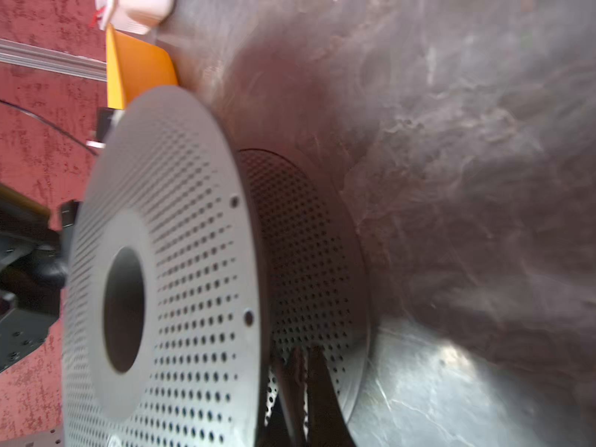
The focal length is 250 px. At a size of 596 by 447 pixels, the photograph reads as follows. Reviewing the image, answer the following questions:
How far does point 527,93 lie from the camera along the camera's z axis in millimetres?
68

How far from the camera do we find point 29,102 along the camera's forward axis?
24.58 inches

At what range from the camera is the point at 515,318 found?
0.08 metres

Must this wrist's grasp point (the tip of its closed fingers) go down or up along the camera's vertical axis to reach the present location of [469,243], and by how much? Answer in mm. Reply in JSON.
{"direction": "up", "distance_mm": 42}

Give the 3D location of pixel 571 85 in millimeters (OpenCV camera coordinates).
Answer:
(69, -33, 62)

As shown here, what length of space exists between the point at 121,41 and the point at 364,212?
0.966 ft

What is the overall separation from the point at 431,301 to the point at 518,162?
0.05 m

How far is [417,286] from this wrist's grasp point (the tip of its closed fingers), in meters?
0.05

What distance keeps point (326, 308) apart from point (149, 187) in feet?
0.33

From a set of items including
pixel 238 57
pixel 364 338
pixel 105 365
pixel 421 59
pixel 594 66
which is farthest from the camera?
pixel 238 57

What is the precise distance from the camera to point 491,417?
84 mm

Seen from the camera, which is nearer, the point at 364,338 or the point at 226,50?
the point at 364,338

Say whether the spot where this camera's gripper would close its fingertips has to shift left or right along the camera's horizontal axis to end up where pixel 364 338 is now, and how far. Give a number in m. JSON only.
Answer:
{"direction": "right", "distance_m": 0.029}

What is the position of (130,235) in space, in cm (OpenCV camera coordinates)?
(-8.6, 0.5, 13.1)

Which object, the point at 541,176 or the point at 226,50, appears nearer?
the point at 541,176

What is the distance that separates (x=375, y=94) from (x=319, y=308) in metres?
0.09

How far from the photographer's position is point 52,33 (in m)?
0.60

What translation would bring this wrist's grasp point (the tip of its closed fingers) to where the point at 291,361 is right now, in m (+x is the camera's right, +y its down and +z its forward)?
(-0.003, -0.004, -0.008)

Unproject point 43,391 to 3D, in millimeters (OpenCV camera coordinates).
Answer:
(-603, 373, 615)

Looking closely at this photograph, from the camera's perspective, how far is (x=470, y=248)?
83mm

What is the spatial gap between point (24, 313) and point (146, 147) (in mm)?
218

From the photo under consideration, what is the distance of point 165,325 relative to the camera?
3.90 inches

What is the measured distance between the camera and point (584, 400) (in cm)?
6.6

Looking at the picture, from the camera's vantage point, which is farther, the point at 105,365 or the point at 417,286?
the point at 105,365

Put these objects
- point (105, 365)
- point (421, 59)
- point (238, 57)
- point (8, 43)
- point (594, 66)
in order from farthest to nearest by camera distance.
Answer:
point (8, 43) > point (238, 57) > point (105, 365) > point (421, 59) > point (594, 66)

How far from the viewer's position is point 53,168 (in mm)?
644
